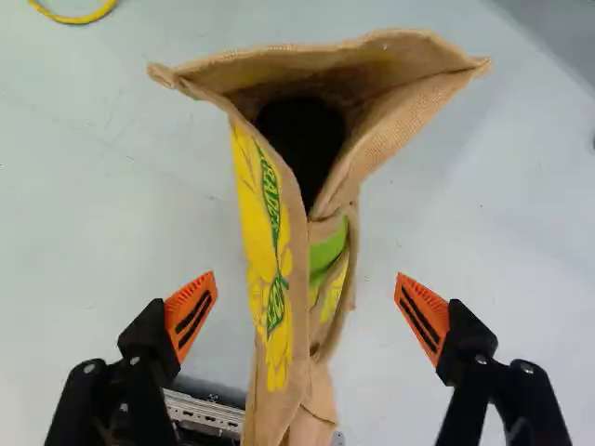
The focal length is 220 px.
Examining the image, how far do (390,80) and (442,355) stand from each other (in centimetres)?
19.0

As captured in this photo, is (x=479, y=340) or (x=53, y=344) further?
(x=53, y=344)

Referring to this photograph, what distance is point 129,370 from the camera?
0.099 m

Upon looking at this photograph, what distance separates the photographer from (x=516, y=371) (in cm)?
10.0

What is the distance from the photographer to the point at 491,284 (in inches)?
20.57

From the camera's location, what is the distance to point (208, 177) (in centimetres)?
44.3

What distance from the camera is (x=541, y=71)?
1.385 feet

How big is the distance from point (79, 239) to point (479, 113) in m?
0.861

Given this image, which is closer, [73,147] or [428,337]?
[428,337]

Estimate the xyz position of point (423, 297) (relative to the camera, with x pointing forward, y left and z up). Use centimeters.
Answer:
(14.3, -7.6, -4.3)

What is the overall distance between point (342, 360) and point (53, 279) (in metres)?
0.688

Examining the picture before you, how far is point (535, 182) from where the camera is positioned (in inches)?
18.58

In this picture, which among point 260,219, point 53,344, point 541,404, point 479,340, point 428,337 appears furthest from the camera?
point 53,344

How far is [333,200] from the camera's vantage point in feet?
0.607

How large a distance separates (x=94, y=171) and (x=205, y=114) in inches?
9.90

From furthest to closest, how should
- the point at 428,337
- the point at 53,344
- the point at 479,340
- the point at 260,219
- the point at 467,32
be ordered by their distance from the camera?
the point at 53,344 → the point at 467,32 → the point at 260,219 → the point at 428,337 → the point at 479,340

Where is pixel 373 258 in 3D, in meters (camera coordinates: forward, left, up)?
(0.496, -0.150, -0.061)

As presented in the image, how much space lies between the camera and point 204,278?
16.4 centimetres

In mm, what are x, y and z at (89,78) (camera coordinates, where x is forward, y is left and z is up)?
(396, 400, 283)

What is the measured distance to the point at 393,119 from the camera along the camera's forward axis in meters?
0.158

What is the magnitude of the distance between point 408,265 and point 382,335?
0.616 feet

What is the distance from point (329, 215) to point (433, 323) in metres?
0.109
